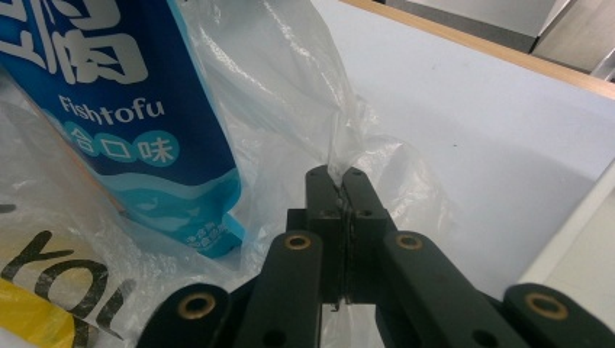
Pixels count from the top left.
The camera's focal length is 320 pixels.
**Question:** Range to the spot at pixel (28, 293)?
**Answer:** 17.0 cm.

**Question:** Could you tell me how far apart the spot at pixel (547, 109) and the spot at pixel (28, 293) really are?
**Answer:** 37.7 cm.

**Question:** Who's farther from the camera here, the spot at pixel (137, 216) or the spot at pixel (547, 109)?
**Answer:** The spot at pixel (547, 109).

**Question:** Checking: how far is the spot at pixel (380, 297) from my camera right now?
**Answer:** 7.4 cm.

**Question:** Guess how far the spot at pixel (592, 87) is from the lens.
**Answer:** 29.2 cm.

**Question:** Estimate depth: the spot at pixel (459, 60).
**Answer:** 30.3 cm.

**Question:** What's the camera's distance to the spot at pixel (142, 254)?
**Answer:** 18.3 cm.

